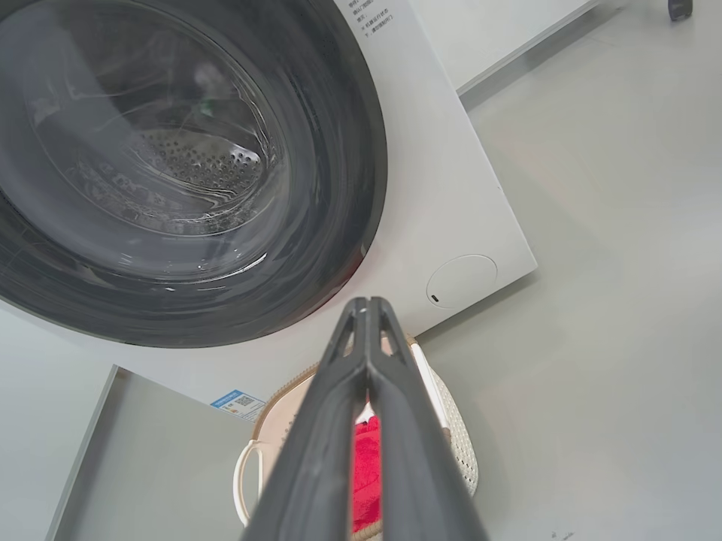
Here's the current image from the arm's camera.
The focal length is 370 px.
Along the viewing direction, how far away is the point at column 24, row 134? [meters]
Depth: 0.395 meters.
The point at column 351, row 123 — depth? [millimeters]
About 380 millimeters from the camera.
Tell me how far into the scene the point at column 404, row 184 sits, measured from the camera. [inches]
Depth: 17.5 inches.
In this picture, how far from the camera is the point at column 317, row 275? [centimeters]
It's roughly 46.8 centimeters from the lens.
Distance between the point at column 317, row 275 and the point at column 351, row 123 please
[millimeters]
About 181 millimeters, straight-line.
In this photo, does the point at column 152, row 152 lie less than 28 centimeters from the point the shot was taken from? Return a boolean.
false
